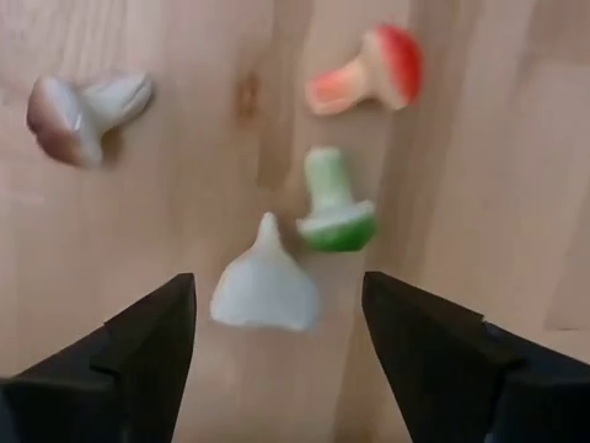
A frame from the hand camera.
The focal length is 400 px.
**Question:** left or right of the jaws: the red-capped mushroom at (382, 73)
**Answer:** Right

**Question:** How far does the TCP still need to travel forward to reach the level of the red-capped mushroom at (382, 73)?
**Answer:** 3.0 centimetres

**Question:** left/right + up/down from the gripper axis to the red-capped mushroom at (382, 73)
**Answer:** Right: 3.2 centimetres, up: 5.8 centimetres

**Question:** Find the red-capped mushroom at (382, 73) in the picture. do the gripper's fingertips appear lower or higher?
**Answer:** Lower

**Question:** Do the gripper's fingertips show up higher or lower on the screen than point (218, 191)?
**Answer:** Lower

